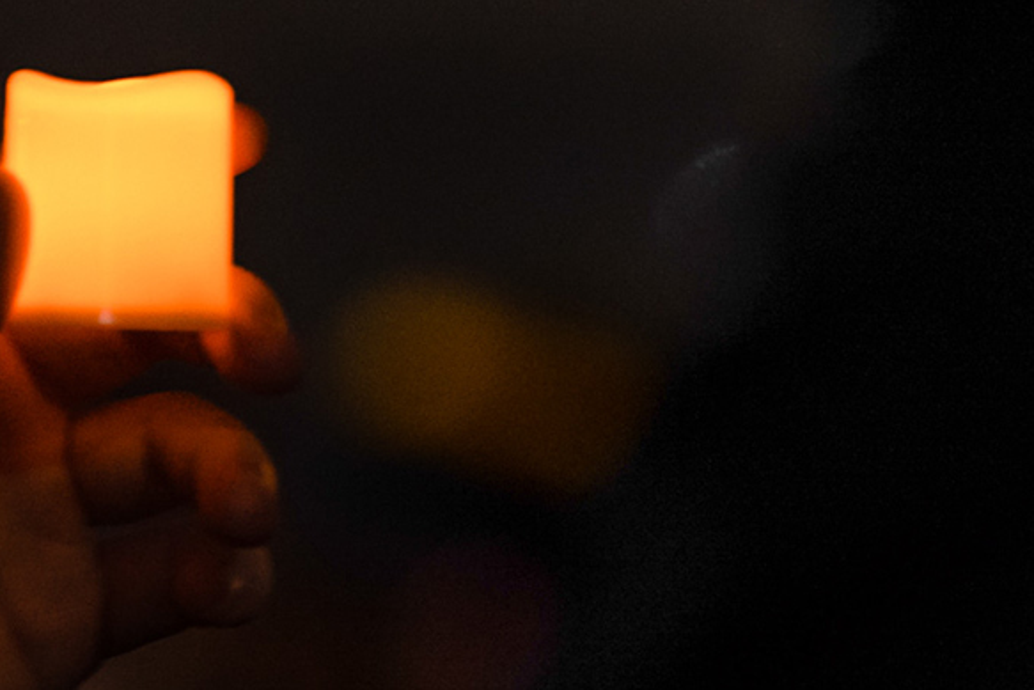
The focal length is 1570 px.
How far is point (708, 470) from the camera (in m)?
0.378
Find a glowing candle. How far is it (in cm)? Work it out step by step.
Location: (125, 197)
Endpoints: (98, 84), (155, 329)
Size in pixels = √((155 - 98)² + (329 - 84)²) = 252 px
True size ≈ 4.6 cm
Distance = focal length × true size / size in pixels = 1570 × 4.6 / 252 = 28.7 cm
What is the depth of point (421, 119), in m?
0.384
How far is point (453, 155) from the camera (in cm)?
38.3
